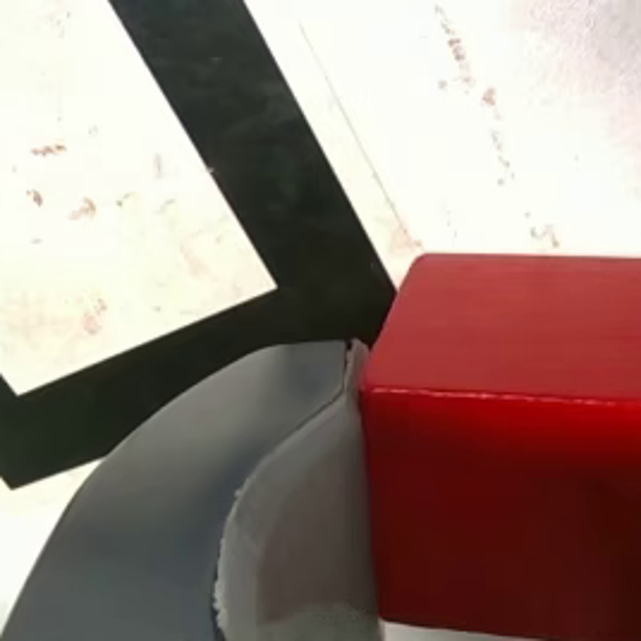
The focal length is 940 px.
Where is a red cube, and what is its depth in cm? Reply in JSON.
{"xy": [534, 491], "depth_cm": 11.2}
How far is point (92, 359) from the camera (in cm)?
17.0
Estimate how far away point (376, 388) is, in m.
0.110
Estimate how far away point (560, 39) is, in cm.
12.1
